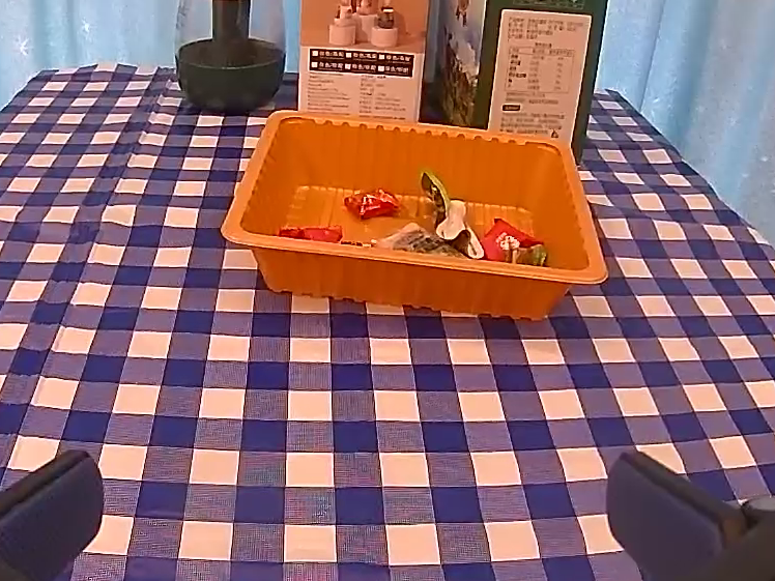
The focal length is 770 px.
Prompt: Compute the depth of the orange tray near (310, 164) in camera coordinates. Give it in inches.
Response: 27.6

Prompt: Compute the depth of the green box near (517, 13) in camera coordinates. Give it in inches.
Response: 27.3

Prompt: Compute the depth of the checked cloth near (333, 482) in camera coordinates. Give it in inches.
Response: 17.2

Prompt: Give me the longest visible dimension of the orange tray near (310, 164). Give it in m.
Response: 0.273

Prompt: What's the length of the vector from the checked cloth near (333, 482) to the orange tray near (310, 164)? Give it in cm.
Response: 34.5

